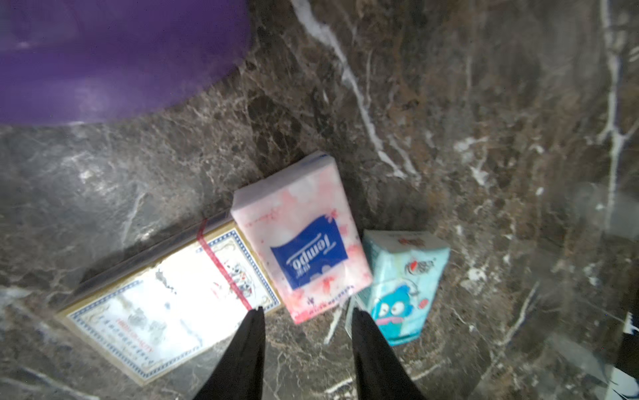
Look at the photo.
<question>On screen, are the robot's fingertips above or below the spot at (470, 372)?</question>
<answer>above</answer>
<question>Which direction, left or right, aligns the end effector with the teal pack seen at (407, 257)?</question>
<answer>right</answer>
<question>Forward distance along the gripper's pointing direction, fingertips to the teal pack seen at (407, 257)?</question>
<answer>40 millimetres</answer>
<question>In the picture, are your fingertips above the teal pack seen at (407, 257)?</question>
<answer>no</answer>
